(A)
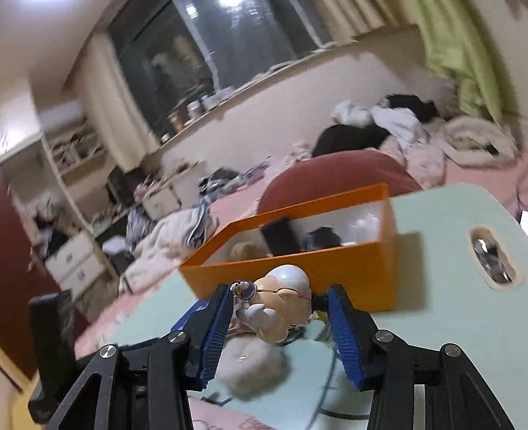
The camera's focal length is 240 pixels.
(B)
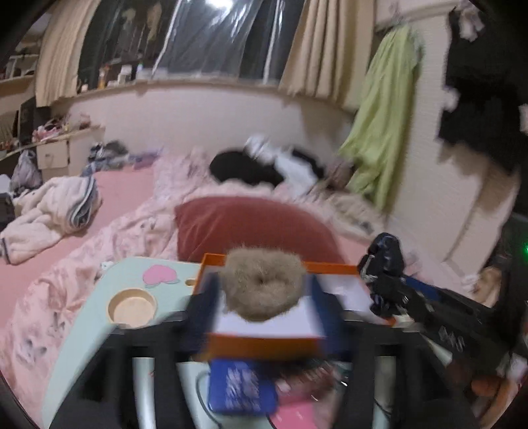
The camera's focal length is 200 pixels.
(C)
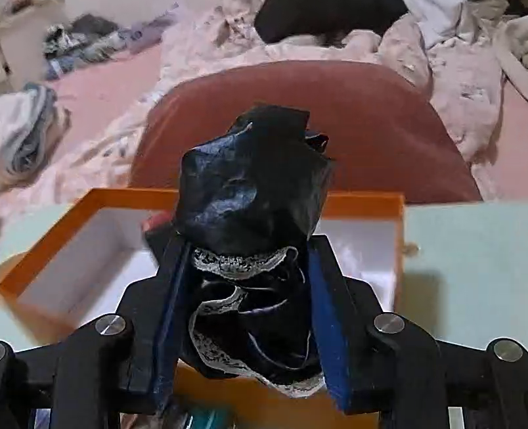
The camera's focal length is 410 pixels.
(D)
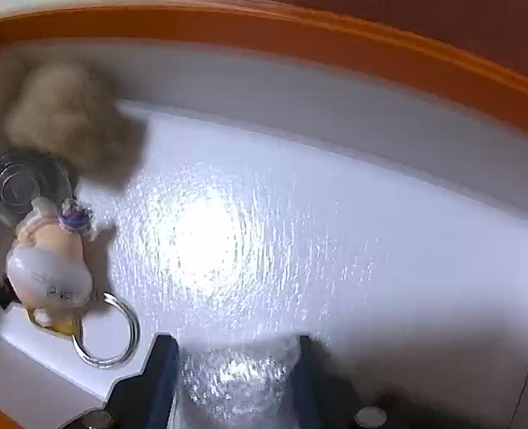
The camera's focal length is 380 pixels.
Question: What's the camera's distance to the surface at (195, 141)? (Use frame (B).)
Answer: The depth of the surface at (195, 141) is 122 centimeters.

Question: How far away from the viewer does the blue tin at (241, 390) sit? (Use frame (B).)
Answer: The depth of the blue tin at (241, 390) is 15 centimeters.

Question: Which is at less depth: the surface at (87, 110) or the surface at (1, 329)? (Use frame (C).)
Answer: In the depth comparison of the surface at (87, 110) and the surface at (1, 329), the closer one is the surface at (1, 329).

